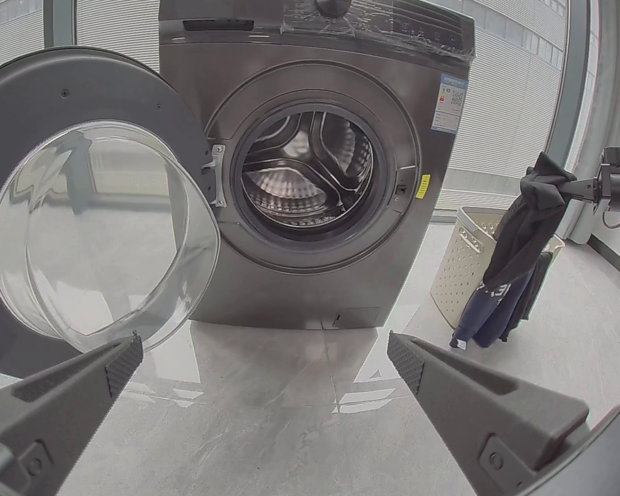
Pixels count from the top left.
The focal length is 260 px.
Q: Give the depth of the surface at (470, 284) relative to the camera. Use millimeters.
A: 770 millimeters, roughly.
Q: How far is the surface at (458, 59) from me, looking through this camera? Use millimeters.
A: 388 millimeters or so.
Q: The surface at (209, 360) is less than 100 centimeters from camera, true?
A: Yes
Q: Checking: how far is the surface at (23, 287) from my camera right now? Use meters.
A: 0.171 meters.
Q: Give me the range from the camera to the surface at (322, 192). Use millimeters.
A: Somewhere near 838 millimeters.
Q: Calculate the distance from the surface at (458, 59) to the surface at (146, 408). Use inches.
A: Around 39.0 inches.
